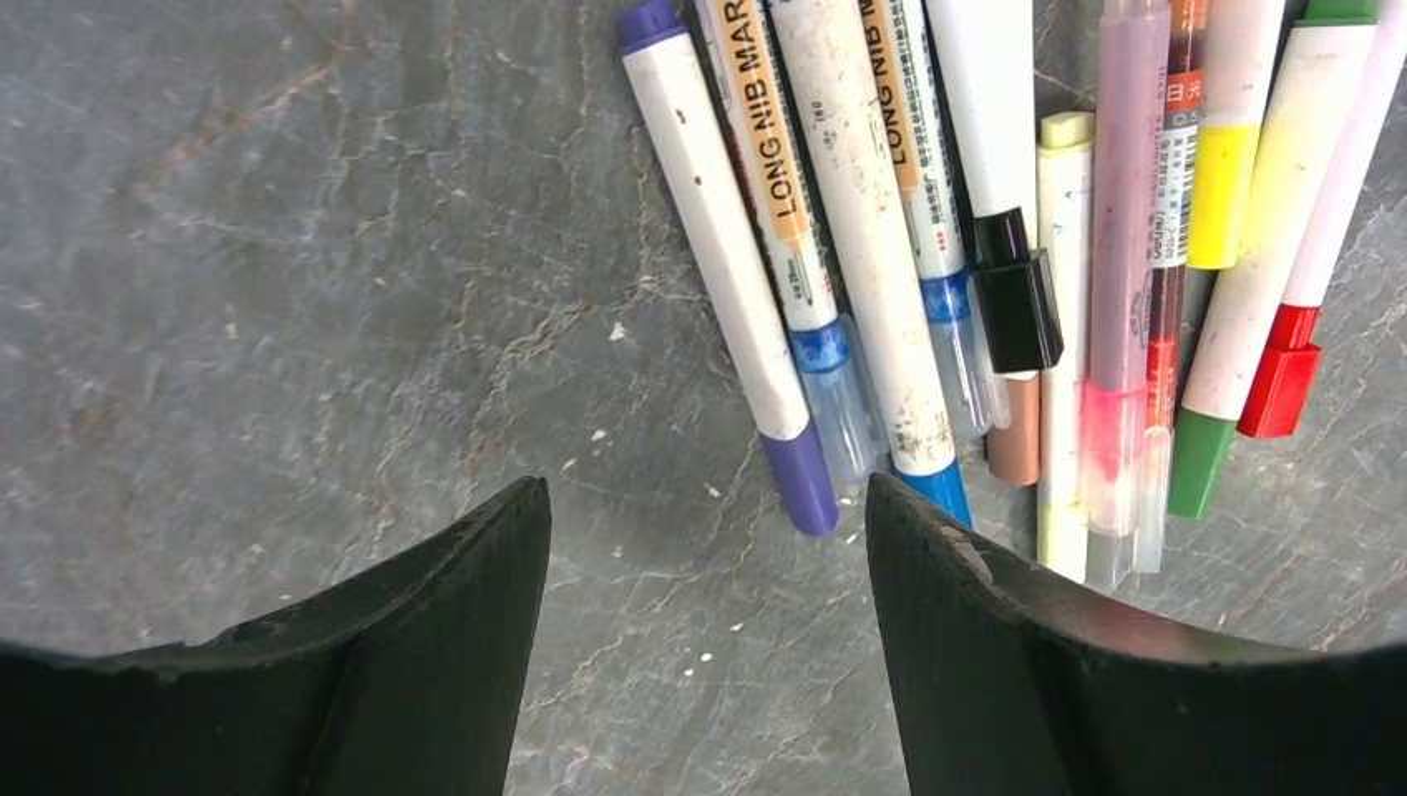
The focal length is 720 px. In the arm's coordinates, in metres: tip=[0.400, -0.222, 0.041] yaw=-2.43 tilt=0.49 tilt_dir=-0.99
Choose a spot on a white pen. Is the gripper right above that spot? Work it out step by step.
White pen: at (730, 282)
Spot straight below the gripper: (698, 433)
Gap right in the image ≈ 0.007 m
Gap up in the image ≈ 0.039 m
Image right, in the arm's axes = (cos(yaw), sin(yaw)) = (cos(-2.43), sin(-2.43)) = (-0.757, -0.653)
Image up, in the arm's axes = (-sin(yaw), cos(yaw)) = (0.653, -0.757)
Move = gap right · image right + gap up · image up = 0.007 · (-0.757, -0.653) + 0.039 · (0.653, -0.757) = (0.020, -0.034) m
New position = tip + move = (0.400, -0.222) + (0.020, -0.034) = (0.420, -0.256) m
Distance to move = √(0.020² + (-0.034)²) = 0.039 m
Lined up (within 0.02 m)? 0.039 ≥ 0.02, so no
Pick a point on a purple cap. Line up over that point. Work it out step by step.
Purple cap: at (802, 478)
Spot straight below the gripper: (698, 433)
Gap right in the image ≈ 0.025 m
Gap up in the image ≈ -0.010 m
Image right, in the arm's axes = (cos(yaw), sin(yaw)) = (cos(-2.43), sin(-2.43)) = (-0.757, -0.653)
Image up, in the arm's axes = (-sin(yaw), cos(yaw)) = (0.653, -0.757)
Move = gap right · image right + gap up · image up = 0.025 · (-0.757, -0.653) + (-0.010) · (0.653, -0.757) = (-0.025, -0.009) m
New position = tip + move = (0.400, -0.222) + (-0.025, -0.009) = (0.375, -0.231) m
Distance to move = √((-0.025)² + (-0.009)²) = 0.027 m
Lined up before the move (within 0.02 m)? 0.027 ≥ 0.02, so no
